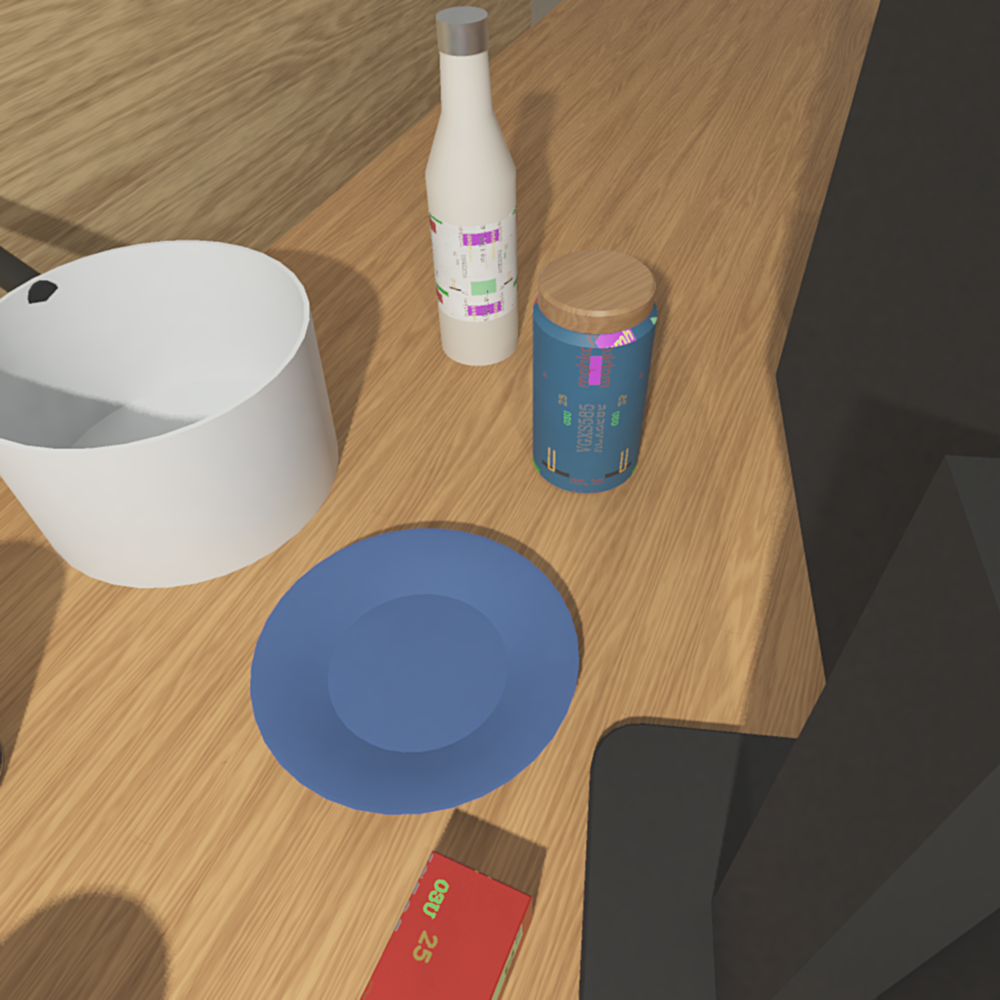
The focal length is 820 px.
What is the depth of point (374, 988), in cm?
31.3
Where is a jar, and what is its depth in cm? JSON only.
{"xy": [591, 368], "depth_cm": 44.8}
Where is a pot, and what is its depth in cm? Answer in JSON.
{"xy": [154, 377], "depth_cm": 59.8}
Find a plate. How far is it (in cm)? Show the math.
Location: (414, 671)
Edge pixels: (251, 671), (577, 671)
Size in pixels = 577 - 251 = 326 px
Real size ≈ 16.9 cm
Distance = focal length · real size / size in pixels = 820 · 16.9 / 326 = 42.5 cm
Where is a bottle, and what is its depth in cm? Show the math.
Location: (472, 201)
Edge pixels: (426, 187), (515, 185)
Size in pixels = √((515 - 426)² + (187 - 185)²) = 89 px
Real size ≈ 5.8 cm
Distance = focal length · real size / size in pixels = 820 · 5.8 / 89 = 53.4 cm
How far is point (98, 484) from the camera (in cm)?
41.9
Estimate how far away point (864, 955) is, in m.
0.204
